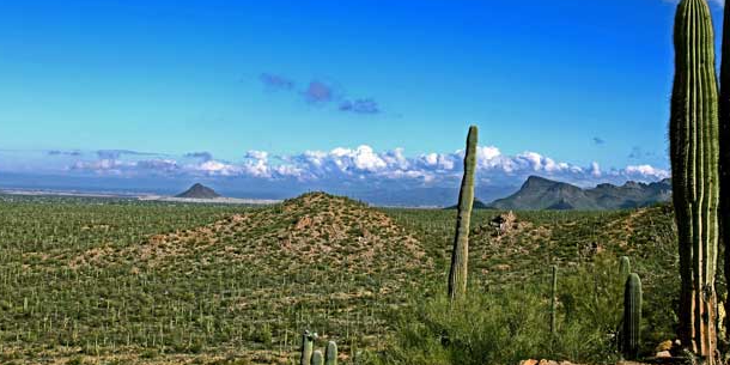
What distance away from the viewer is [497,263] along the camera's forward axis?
133 ft

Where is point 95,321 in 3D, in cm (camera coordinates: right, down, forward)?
(-932, 479, 2749)

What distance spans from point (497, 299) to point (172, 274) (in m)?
25.0

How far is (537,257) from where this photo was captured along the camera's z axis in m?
41.7

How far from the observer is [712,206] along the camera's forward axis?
865 cm

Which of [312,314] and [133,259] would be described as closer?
[312,314]

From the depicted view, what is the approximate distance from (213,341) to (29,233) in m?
32.8

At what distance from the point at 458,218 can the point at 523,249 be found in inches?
979

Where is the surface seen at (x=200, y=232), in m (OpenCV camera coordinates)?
(-10.04, 3.07, 48.43)

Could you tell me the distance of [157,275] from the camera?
38731 mm

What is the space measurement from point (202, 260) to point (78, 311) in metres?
14.0

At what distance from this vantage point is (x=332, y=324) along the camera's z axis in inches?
1041

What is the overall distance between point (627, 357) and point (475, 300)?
3.11 metres

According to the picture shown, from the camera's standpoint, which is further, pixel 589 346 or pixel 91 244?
pixel 91 244

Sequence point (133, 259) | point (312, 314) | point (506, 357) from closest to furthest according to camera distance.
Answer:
point (506, 357) < point (312, 314) < point (133, 259)

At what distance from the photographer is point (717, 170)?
28.7 ft

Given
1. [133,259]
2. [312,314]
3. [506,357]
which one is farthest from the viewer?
[133,259]

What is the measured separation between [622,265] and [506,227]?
28.8 m

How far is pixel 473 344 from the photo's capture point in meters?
15.0

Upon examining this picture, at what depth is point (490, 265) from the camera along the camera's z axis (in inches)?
1577

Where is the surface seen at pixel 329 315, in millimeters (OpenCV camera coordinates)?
(-1277, 4811, 28705)

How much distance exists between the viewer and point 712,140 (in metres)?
8.70
